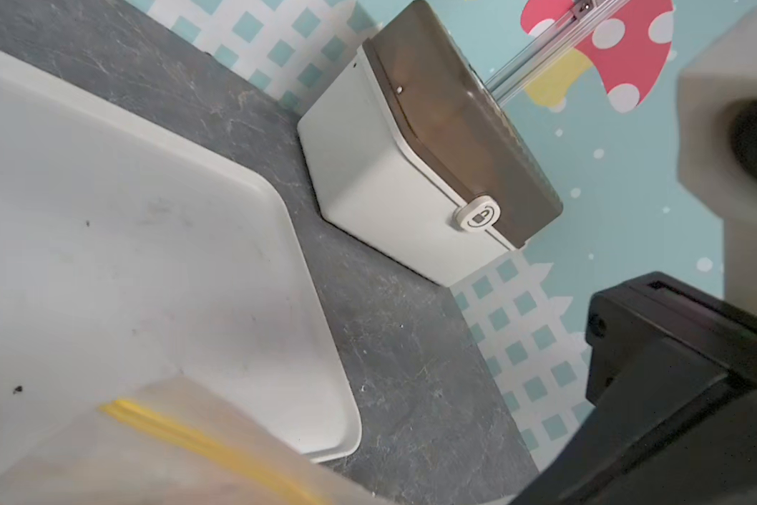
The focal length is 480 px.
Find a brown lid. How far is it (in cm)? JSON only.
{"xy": [458, 131], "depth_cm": 50.9}
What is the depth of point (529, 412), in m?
0.755
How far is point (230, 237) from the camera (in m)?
0.409
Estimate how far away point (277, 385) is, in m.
0.360
